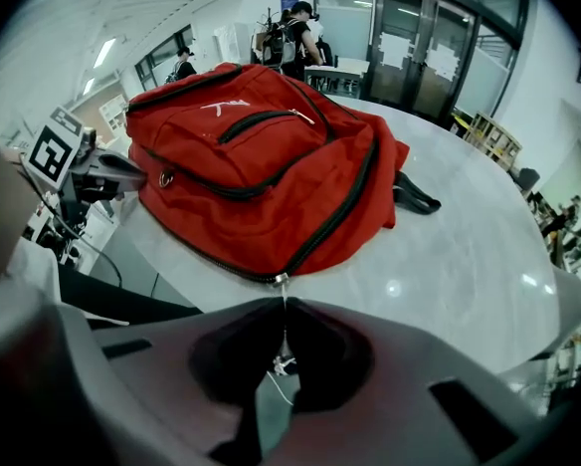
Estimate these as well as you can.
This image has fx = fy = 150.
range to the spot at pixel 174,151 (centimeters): 13.4
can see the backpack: 1
